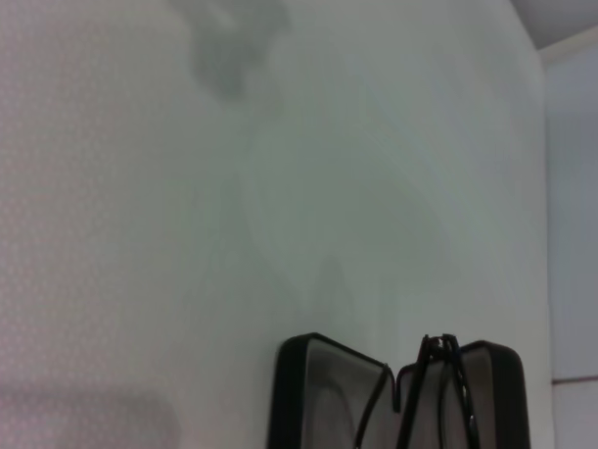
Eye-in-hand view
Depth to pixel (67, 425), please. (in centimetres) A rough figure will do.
Maybe 15 centimetres.

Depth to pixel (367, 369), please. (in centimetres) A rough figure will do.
Maybe 25 centimetres.

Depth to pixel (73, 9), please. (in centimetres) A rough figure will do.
Maybe 18 centimetres.

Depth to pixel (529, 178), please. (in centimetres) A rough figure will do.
Maybe 55 centimetres.

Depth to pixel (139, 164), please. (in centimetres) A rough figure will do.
Maybe 19 centimetres.

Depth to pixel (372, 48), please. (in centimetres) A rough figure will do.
Maybe 34 centimetres.

